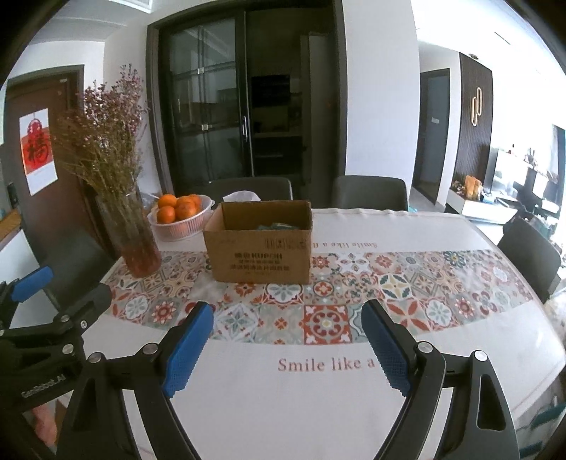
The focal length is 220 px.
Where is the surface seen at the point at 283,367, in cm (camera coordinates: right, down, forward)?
(-0.5, 21.5, 33.6)

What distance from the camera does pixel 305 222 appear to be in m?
0.567

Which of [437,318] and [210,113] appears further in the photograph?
[210,113]

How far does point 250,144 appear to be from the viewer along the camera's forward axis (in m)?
1.573

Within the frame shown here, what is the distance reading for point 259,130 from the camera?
173.4 cm

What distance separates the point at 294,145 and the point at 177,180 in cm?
110.6

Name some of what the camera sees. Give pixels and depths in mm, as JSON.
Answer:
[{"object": "open brown cardboard box", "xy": [260, 244], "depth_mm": 446}, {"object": "counter", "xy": [442, 226], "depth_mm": 718}]

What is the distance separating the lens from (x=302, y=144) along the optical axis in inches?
67.20

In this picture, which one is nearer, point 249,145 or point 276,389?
point 276,389

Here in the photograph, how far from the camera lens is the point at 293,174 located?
1932 mm

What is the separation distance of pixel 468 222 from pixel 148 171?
229.8cm

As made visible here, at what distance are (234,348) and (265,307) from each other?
11.7cm

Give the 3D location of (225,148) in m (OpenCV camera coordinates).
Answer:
(-0.489, -0.775, 1.600)

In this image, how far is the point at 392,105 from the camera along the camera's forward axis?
1222 mm

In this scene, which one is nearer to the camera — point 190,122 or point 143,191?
point 190,122

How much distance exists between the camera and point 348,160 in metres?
1.502

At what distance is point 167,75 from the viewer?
1.210m

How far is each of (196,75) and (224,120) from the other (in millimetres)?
488
